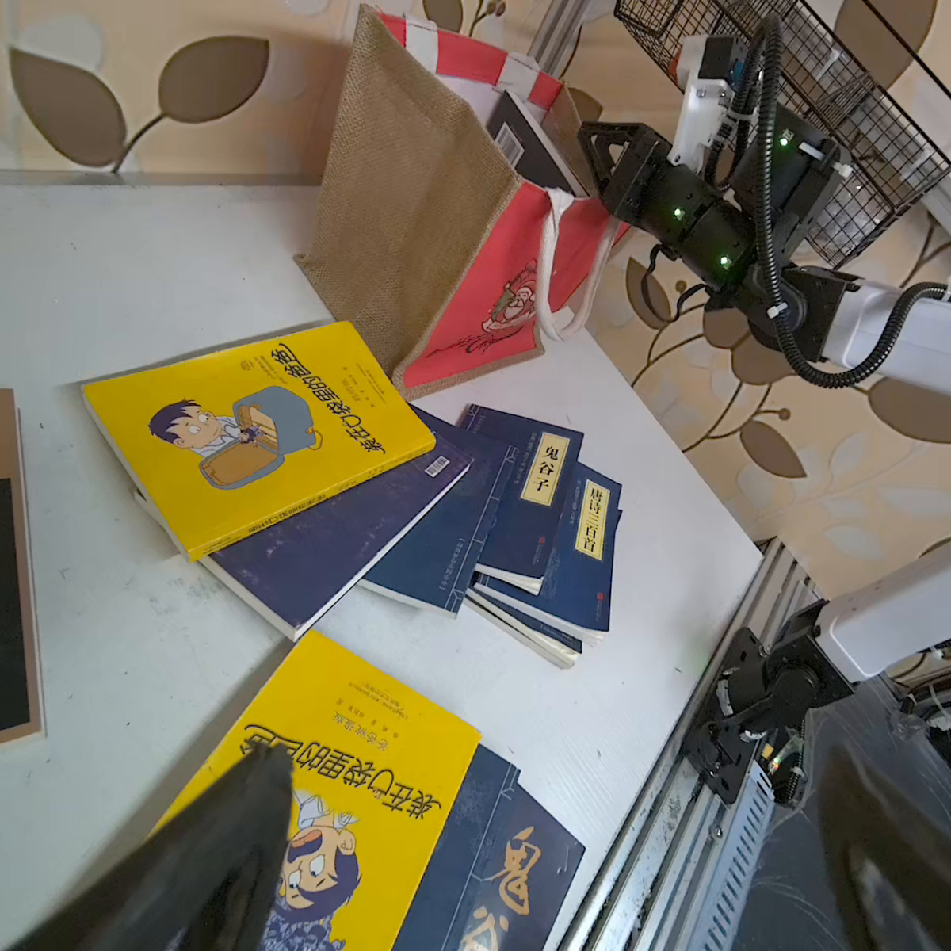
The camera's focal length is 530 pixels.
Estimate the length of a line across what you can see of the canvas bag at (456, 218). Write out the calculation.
Physical size ≈ 28.0 cm
Edge pixels: (323, 186), (605, 255)
Size in the image = √((605 - 323)² + (255 - 186)²) = 290 px
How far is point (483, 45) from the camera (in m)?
0.51
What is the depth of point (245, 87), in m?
0.54
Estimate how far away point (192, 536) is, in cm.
34.6
